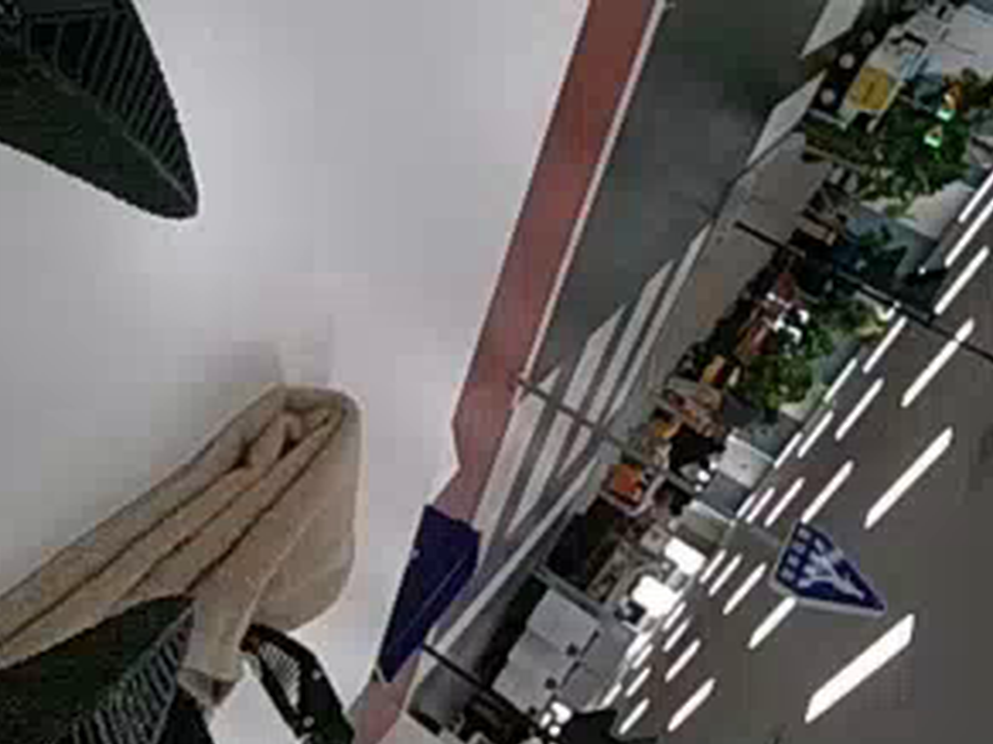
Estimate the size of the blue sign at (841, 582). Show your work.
Real span ≈ 50.5 cm
Endpoints: (782, 553), (885, 605)
Apparent span = √((885 − 782)² + (605 − 553)²) = 115 px
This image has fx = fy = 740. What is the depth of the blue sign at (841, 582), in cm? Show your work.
Distance from the camera = focal length × real span / apparent span = 740 × 50.5 / 115 = 325.0 cm
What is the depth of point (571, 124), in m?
2.803
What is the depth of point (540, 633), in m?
8.544
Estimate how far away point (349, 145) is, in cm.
33.8
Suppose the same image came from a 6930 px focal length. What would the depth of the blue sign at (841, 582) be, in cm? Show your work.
Distance from the camera = focal length × real span / apparent span = 6930 × 50.5 / 115 = 3043.2 cm
